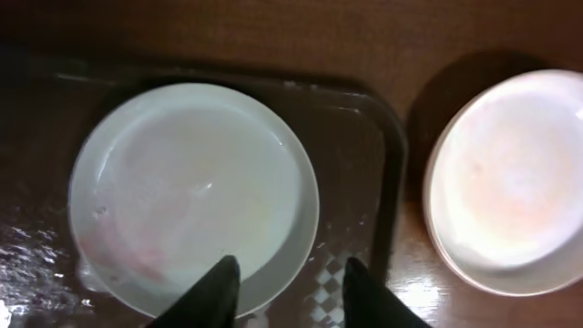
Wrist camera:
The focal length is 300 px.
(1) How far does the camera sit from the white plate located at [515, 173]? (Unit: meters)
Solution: 0.266 m
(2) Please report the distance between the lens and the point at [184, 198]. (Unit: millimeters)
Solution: 246 mm
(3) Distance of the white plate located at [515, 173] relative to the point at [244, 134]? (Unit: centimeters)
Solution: 24.5 cm
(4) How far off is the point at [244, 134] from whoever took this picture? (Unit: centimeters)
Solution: 23.9 cm
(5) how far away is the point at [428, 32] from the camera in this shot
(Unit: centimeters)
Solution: 25.6 cm
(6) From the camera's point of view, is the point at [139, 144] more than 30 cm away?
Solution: no
